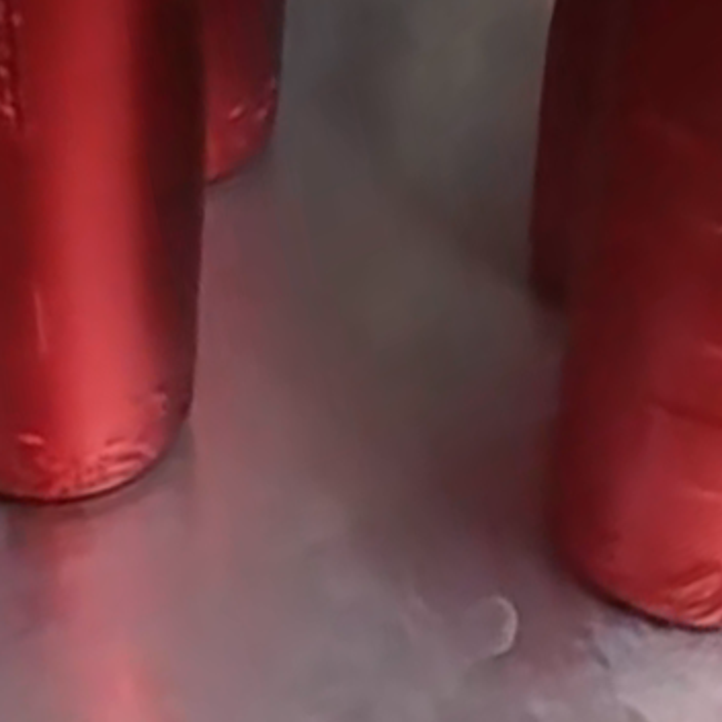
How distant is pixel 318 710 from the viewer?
0.37m

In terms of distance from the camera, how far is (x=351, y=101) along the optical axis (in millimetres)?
668

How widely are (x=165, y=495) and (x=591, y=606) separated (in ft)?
0.38

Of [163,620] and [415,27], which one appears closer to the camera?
[163,620]

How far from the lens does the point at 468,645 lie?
389 mm

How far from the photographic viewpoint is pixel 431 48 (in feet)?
2.29

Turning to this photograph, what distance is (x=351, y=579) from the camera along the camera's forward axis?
0.41m

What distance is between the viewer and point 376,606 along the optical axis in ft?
1.32

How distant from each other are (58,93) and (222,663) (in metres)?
0.14

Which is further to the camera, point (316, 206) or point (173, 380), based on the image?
point (316, 206)

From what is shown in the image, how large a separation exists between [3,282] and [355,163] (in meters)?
0.30

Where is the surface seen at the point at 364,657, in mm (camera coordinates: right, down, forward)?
(1, 72, 388)

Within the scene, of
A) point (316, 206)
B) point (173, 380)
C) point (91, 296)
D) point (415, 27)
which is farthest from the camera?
point (415, 27)

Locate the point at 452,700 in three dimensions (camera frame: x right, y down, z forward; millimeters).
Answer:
(22, 80, 376)

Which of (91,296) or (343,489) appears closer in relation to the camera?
(91,296)

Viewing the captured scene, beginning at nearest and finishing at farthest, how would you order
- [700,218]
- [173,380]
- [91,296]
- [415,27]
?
[700,218]
[91,296]
[173,380]
[415,27]

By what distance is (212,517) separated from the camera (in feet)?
1.36

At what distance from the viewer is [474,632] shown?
392mm

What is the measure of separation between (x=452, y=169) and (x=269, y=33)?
201 millimetres

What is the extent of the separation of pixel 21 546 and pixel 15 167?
111mm

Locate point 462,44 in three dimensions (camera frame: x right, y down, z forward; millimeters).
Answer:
(45, -142, 705)

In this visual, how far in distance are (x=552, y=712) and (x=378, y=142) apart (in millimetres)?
353

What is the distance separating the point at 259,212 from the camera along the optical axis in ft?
1.74
